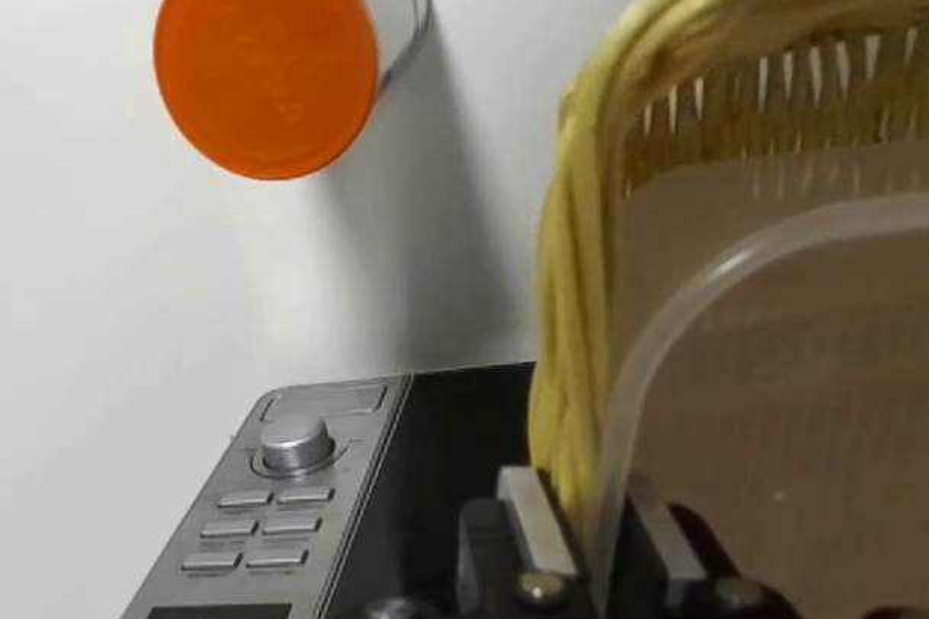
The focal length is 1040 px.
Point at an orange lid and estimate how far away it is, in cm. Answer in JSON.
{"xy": [263, 52], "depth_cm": 34.1}
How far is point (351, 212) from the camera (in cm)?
49.9
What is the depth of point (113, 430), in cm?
59.1
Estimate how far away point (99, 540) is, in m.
0.63
